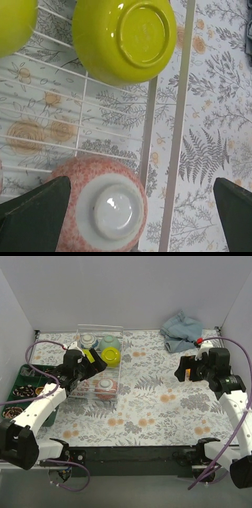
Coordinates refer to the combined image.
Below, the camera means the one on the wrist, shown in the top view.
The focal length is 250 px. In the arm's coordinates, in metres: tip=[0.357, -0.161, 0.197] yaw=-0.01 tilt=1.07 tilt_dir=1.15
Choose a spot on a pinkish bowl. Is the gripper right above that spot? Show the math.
Pinkish bowl: pixel (104, 217)
Spot straight below the gripper: (85, 178)
Gap right in the image ≈ 0.010 m
Gap up in the image ≈ -0.033 m
Image right, in the arm's axes = (cos(yaw), sin(yaw)) = (cos(-0.01), sin(-0.01)) = (1.000, -0.010)
Image up, in the arm's axes = (-sin(yaw), cos(yaw)) = (0.010, 1.000)
Move = gap right × image right + gap up × image up = 0.010 × (1.000, -0.010) + (-0.033) × (0.010, 1.000) = (0.010, -0.033) m
New position = tip + move = (0.357, -0.161) + (0.010, -0.033) = (0.367, -0.194) m
Length of the move = √(0.010² + (-0.033)²) = 0.034 m
Lined up (within 0.02 m)? 0.034 ≥ 0.02, so no
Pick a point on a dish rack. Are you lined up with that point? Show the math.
Dish rack: pixel (181, 101)
Spot straight below the gripper: (85, 178)
Gap right in the image ≈ 0.097 m
Gap up in the image ≈ 0.081 m
Image right, in the arm's axes = (cos(yaw), sin(yaw)) = (cos(-0.01), sin(-0.01)) = (1.000, -0.010)
Image up, in the arm's axes = (-sin(yaw), cos(yaw)) = (0.010, 1.000)
Move = gap right × image right + gap up × image up = 0.097 × (1.000, -0.010) + 0.081 × (0.010, 1.000) = (0.098, 0.080) m
New position = tip + move = (0.357, -0.161) + (0.098, 0.080) = (0.455, -0.081) m
Length of the move = √(0.098² + 0.080²) = 0.127 m
Lined up (within 0.02 m)? 0.127 ≥ 0.02, so no
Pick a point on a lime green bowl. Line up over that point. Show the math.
Lime green bowl: pixel (123, 38)
Spot straight below the gripper: (85, 178)
Gap right in the image ≈ 0.026 m
Gap up in the image ≈ 0.128 m
Image right, in the arm's axes = (cos(yaw), sin(yaw)) = (cos(-0.01), sin(-0.01)) = (1.000, -0.010)
Image up, in the arm's axes = (-sin(yaw), cos(yaw)) = (0.010, 1.000)
Move = gap right × image right + gap up × image up = 0.026 × (1.000, -0.010) + 0.128 × (0.010, 1.000) = (0.027, 0.128) m
New position = tip + move = (0.357, -0.161) + (0.027, 0.128) = (0.384, -0.033) m
Length of the move = √(0.027² + 0.128²) = 0.131 m
Already lined up (within 0.02 m)? 0.131 ≥ 0.02, so no
